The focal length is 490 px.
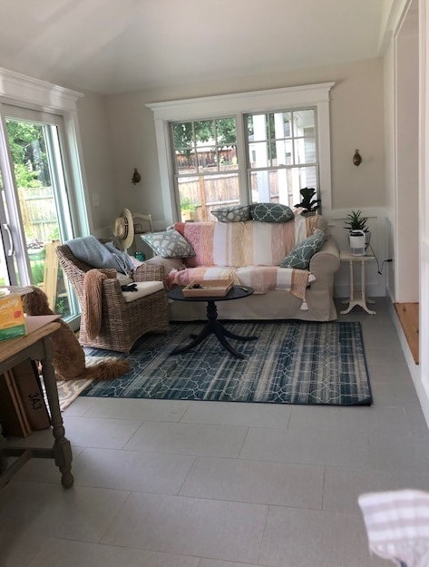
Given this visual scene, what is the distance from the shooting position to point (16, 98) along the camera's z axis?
153 inches

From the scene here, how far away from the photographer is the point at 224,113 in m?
5.17

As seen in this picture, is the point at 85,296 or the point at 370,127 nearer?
the point at 85,296

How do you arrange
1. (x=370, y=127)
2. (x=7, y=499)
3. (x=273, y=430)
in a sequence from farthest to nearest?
1. (x=370, y=127)
2. (x=273, y=430)
3. (x=7, y=499)

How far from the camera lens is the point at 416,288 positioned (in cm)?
386

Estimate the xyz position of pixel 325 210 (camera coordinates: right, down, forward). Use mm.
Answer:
(1153, -756, 5117)

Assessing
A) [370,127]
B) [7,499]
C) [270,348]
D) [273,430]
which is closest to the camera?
[7,499]

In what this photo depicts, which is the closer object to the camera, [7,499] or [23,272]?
[7,499]

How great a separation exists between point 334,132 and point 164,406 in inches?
132

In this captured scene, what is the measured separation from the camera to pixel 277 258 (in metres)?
4.80

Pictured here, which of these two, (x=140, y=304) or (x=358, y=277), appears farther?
(x=358, y=277)

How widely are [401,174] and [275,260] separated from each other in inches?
58.9

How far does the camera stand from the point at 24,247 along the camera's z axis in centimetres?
393

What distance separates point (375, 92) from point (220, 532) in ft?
14.1

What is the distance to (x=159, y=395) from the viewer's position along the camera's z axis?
3143 mm

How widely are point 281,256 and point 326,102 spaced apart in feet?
5.26

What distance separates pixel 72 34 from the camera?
3990 mm

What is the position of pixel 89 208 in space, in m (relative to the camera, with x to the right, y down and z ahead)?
(-1.26, -0.76, 4.94)

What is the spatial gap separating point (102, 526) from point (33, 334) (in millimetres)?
831

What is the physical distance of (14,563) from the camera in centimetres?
181

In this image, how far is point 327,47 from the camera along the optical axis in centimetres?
462

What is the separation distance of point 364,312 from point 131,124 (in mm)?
3213

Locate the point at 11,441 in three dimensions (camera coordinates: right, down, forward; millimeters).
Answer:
(-1133, 880, 2740)
